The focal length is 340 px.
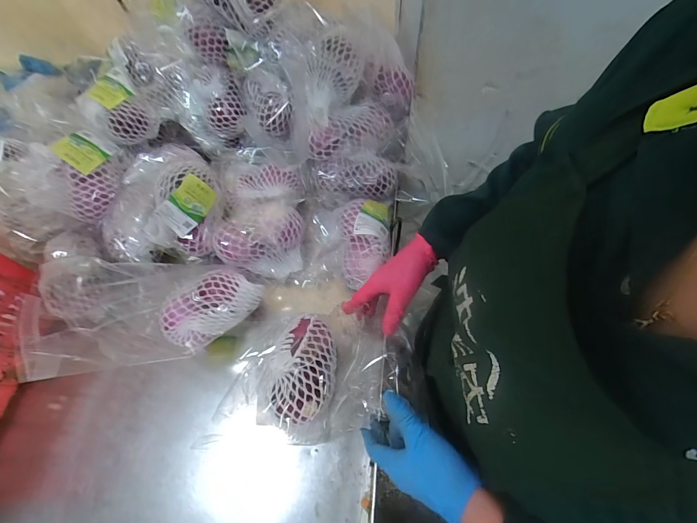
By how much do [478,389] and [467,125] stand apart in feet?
1.480

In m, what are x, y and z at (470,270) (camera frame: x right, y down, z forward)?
(0.115, 0.008, 0.319)

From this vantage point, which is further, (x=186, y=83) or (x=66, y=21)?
(x=66, y=21)

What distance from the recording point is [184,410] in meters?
0.522

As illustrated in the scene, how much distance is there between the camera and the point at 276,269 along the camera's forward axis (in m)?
0.581

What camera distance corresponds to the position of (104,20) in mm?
782

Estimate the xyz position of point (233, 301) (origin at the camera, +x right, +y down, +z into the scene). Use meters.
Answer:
(-0.174, 0.061, 0.510)

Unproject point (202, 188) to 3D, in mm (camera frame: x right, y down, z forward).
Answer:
(-238, -119, 551)

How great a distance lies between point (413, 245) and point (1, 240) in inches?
23.94

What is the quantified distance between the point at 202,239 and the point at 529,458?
0.542m

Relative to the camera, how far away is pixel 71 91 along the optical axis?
0.812m

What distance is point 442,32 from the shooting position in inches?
18.45

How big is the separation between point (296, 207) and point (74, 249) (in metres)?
0.364

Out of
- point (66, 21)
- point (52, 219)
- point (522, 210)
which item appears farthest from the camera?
point (66, 21)

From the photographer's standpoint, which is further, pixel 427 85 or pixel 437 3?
pixel 427 85

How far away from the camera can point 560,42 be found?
0.452 meters

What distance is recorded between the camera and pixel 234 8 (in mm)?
574

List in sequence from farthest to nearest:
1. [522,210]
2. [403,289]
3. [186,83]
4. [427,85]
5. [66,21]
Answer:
[66,21] > [186,83] > [427,85] > [403,289] > [522,210]

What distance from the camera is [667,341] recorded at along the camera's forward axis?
176mm

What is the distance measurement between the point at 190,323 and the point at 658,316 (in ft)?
1.685

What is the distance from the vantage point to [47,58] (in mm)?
923

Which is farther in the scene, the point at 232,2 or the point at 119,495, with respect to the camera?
the point at 232,2

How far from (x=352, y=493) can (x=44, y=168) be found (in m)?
0.680
